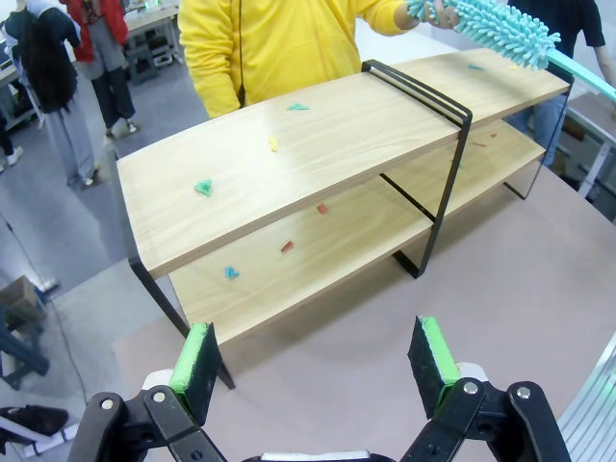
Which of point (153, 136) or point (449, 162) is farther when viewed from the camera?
point (153, 136)

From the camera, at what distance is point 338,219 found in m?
0.554

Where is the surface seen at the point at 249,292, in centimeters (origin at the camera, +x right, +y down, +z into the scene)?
(-8.1, 7.8, 47.7)

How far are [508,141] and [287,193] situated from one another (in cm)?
60.5

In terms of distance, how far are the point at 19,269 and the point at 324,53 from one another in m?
2.295

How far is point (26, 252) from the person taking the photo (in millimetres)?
1831

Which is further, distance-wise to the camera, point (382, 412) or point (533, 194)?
point (533, 194)

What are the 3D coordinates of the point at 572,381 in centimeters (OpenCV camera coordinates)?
(50.1, 27.6, 48.3)

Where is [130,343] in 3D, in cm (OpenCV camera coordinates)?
(-34.3, 20.7, 59.5)

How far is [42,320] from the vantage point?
4.924ft

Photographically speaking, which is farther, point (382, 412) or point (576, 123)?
point (576, 123)

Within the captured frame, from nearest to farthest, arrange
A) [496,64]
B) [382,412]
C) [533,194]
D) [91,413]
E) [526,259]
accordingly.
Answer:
[91,413]
[382,412]
[496,64]
[526,259]
[533,194]

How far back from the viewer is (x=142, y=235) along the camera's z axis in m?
0.307

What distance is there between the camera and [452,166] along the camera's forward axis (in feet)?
1.455

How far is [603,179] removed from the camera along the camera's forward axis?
1856mm

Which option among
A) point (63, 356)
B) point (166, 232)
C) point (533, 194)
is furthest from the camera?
point (63, 356)

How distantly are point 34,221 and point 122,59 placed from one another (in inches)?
56.02

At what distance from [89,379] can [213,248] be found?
1.530 m

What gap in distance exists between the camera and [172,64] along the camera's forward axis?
357.7cm

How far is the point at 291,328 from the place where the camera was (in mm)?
608

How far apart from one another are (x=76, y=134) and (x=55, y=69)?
0.542 meters

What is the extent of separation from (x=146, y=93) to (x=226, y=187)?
11.496 ft

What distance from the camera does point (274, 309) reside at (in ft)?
1.501
